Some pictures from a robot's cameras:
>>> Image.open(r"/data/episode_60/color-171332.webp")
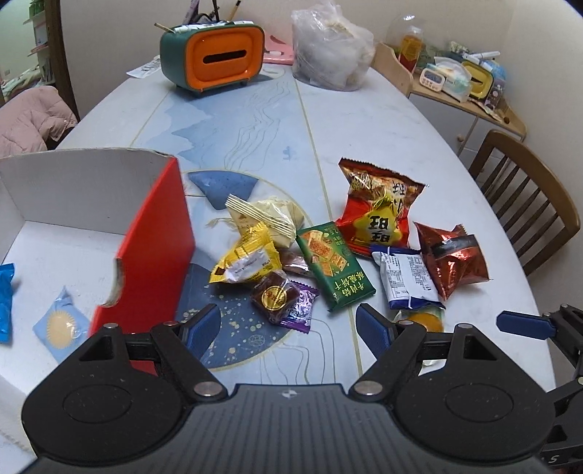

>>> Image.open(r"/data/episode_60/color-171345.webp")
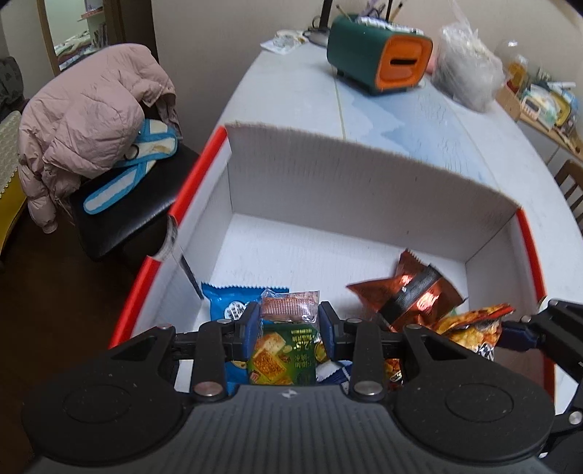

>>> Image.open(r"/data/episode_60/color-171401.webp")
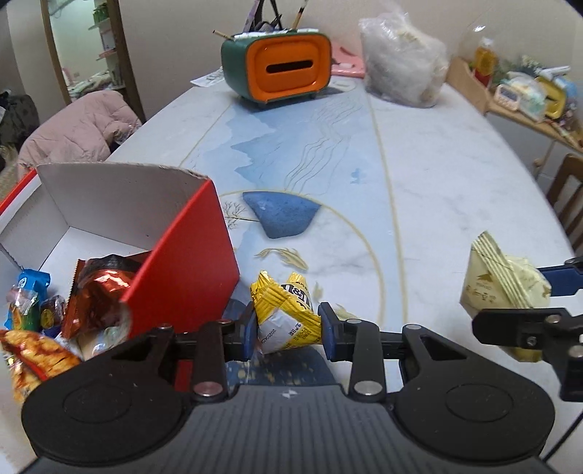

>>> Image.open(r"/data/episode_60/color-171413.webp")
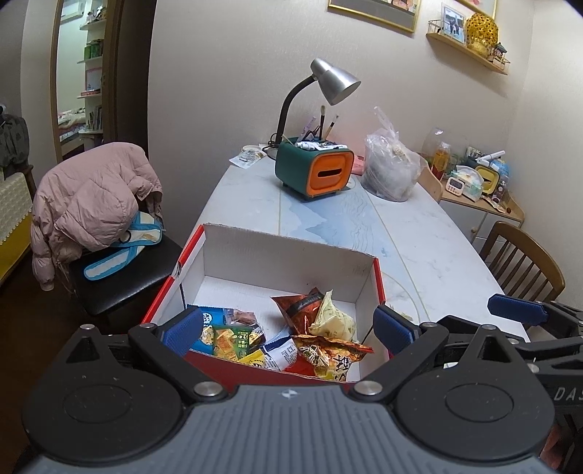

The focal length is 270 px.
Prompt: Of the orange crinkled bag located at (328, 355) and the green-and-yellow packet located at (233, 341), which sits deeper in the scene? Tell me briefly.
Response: The green-and-yellow packet, by depth.

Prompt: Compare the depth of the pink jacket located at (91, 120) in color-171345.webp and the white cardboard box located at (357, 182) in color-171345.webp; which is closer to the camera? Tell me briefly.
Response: I'd say the white cardboard box.

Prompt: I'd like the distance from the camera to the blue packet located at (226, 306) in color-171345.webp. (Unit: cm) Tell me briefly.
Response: 19.0 cm, roughly.

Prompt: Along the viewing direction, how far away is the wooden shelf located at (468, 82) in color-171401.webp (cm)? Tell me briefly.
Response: Roughly 55.0 cm.

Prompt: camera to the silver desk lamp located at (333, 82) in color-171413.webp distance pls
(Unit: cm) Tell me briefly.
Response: Roughly 75.0 cm.

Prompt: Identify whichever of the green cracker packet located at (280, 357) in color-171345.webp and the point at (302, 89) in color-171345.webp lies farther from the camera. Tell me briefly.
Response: Looks like the point at (302, 89) in color-171345.webp.

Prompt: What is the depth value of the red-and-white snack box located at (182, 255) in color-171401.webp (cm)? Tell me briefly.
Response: The camera is 14.3 cm from the red-and-white snack box located at (182, 255) in color-171401.webp.

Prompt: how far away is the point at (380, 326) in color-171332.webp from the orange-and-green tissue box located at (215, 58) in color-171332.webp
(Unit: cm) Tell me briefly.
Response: Somewhere around 53.4 cm.

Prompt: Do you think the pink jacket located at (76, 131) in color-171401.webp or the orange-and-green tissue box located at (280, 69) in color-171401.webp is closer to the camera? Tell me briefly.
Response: That's the orange-and-green tissue box.

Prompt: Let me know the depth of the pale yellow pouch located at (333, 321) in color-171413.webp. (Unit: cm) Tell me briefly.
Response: I'd say 32.0 cm.

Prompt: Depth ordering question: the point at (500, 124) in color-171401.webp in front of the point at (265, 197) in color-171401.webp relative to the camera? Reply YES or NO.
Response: NO.

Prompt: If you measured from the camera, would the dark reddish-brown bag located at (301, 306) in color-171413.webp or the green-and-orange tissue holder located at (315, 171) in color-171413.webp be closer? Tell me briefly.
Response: That would be the dark reddish-brown bag.

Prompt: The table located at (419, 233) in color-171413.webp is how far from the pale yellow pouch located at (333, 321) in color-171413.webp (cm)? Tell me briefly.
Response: The distance is about 50.7 cm.

